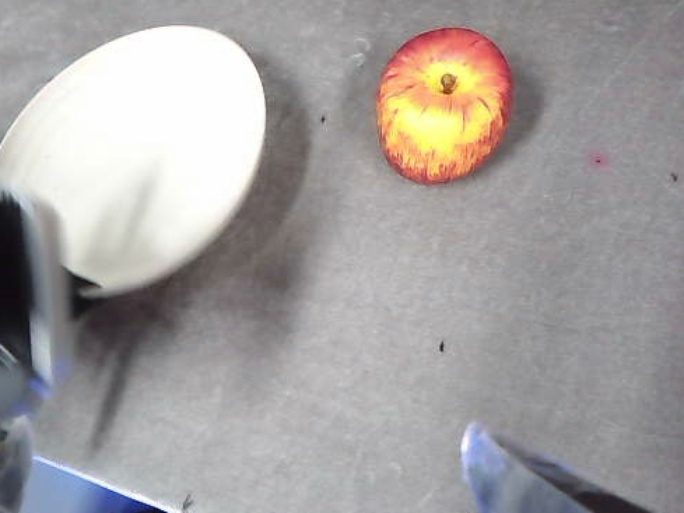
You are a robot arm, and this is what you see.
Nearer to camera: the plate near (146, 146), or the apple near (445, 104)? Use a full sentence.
Of the plate near (146, 146) and the apple near (445, 104), the shallower in depth is the apple.
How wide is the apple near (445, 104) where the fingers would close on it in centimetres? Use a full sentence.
The apple near (445, 104) measures 6.5 centimeters across.
